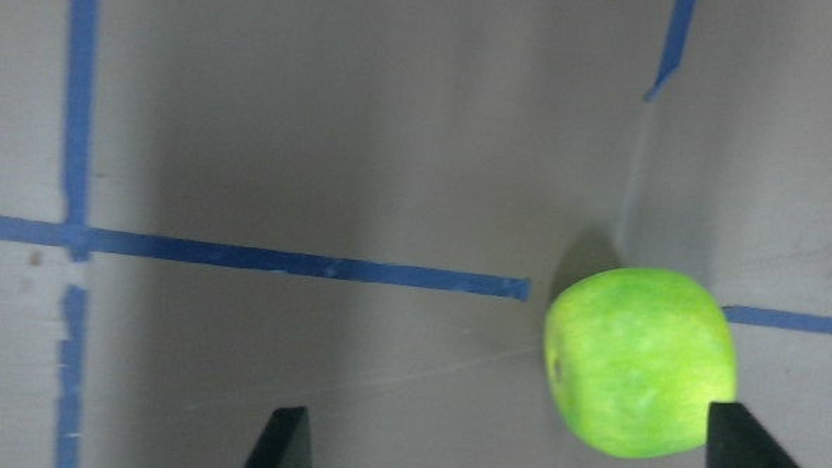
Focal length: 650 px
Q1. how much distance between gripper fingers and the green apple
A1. Roughly 10.0 cm.

